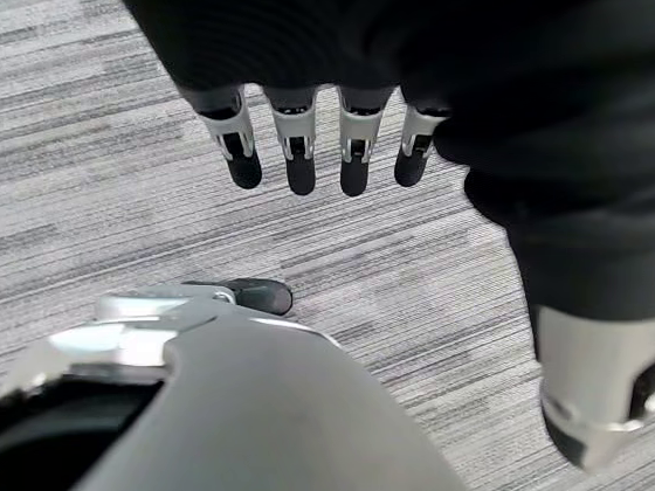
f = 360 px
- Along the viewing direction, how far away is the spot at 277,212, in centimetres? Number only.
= 60.8
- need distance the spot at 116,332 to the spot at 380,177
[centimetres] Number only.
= 49.7
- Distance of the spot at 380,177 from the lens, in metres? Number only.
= 0.624
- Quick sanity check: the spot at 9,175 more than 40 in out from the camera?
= No.
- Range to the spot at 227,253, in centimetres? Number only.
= 59.7
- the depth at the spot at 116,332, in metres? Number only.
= 0.202
